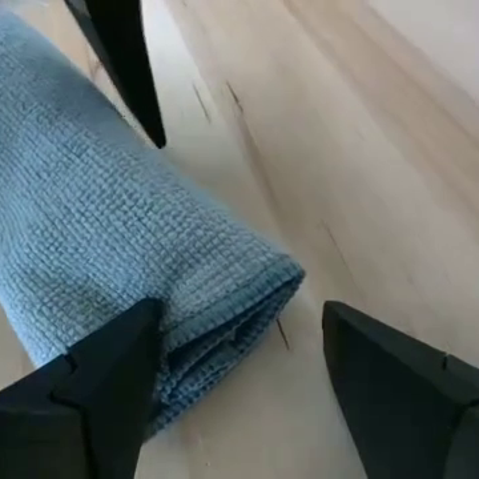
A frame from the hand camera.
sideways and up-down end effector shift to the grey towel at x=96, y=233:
left: 3.8 centimetres; up: 2.0 centimetres
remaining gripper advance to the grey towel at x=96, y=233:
1.0 centimetres
